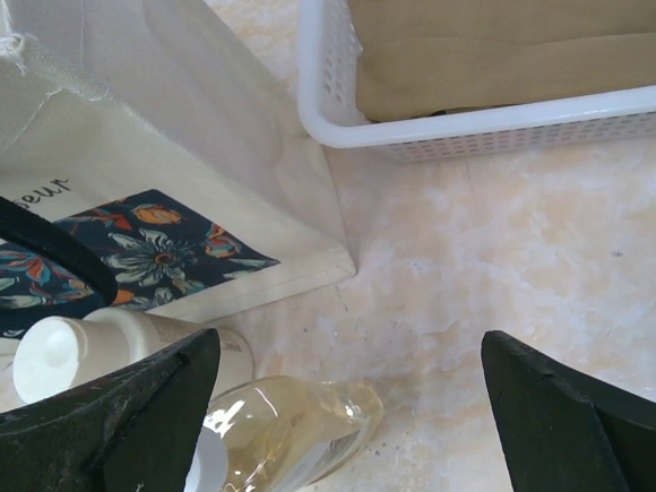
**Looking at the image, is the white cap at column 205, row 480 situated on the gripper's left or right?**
left

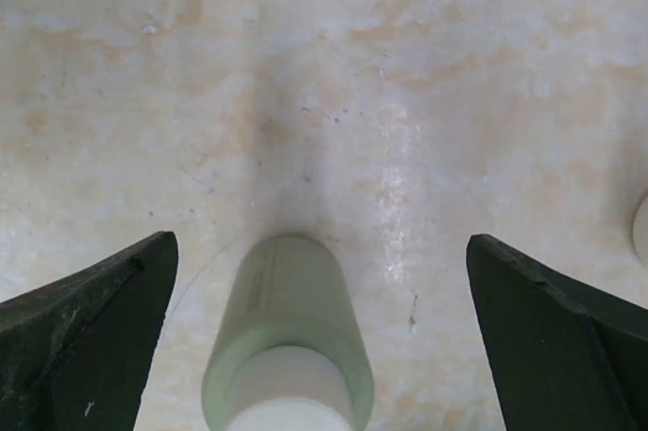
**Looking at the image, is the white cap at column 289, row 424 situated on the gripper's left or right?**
left

